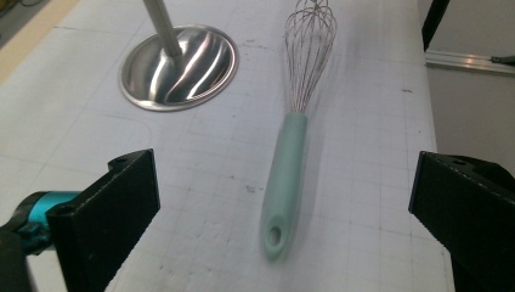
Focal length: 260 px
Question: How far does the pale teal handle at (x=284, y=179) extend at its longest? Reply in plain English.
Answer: About 12.7 centimeters, I think.

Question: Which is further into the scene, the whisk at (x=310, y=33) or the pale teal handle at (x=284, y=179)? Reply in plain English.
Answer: The farther one is the whisk.

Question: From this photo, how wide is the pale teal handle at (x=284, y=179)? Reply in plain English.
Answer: That'd be about 2.8 centimeters.

